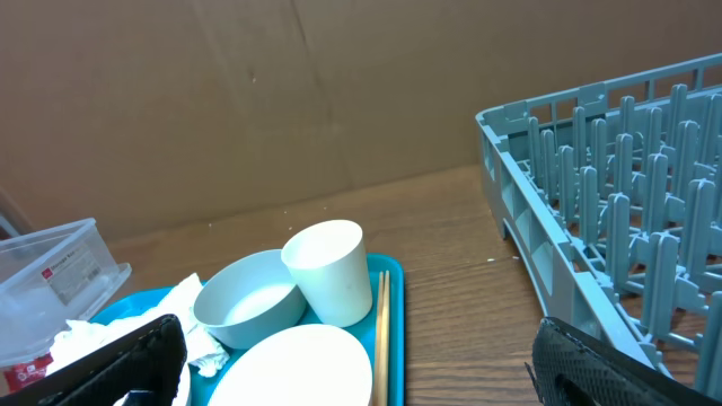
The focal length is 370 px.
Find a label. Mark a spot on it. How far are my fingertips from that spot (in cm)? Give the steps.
Where the fingertips would meet: at (357, 335), depth ≈ 9.5 cm
Label: at (56, 268), depth ≈ 48.9 cm
Forward = object depth − fingertip depth = 48.9 − 9.5 = 39.4 cm
Right of the fingertips ≈ -40.6 cm
Down from the fingertips ≈ 5.6 cm
Distance = √(forward² + right² + down²) = √(39.4² + (-40.6)² + 5.6²) = 56.9 cm
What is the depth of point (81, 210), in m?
0.775
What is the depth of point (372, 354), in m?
0.311
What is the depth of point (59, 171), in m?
0.732
